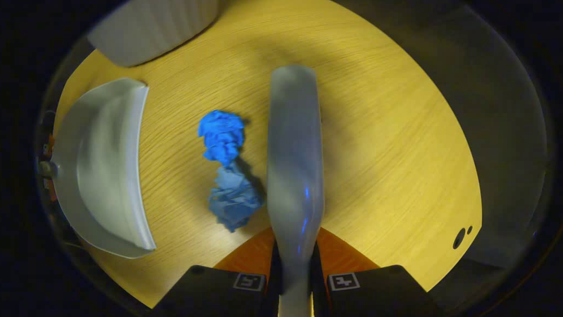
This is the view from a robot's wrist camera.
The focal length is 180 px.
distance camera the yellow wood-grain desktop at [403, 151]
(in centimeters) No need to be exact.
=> Roughly 16 cm.
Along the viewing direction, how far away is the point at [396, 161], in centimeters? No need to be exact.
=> The depth is 16 cm.
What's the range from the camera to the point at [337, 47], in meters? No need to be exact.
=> Roughly 0.16 m from the viewpoint.
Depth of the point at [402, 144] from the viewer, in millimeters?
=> I'd say 162 mm.
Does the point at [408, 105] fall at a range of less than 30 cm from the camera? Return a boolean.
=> true
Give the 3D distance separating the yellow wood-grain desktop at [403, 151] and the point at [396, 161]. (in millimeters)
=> Looks like 18 mm.
